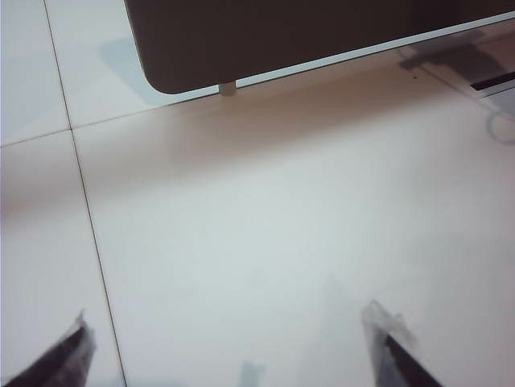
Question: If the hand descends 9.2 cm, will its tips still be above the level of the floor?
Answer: Yes.

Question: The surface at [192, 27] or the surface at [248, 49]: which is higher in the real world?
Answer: The surface at [192, 27].

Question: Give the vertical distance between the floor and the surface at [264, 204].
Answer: 0.0 cm.

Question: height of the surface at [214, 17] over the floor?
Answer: 11.0 cm.

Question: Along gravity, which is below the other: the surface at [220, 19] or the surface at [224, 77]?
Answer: The surface at [224, 77].

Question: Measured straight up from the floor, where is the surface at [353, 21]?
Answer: 6.9 cm.

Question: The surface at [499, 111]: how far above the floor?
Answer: 0.0 cm.

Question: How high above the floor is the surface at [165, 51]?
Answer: 8.2 cm.

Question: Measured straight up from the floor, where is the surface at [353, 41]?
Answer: 3.9 cm.

